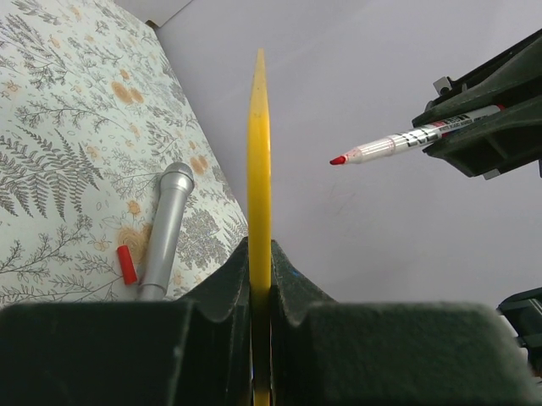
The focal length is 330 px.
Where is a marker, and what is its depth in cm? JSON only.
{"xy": [394, 144], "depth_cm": 15.5}
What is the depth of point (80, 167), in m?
0.363
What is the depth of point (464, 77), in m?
0.229
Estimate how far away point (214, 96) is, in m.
0.778
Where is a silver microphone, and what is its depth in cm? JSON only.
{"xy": [178, 177], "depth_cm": 46.5}
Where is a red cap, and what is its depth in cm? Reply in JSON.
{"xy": [124, 258], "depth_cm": 35.0}
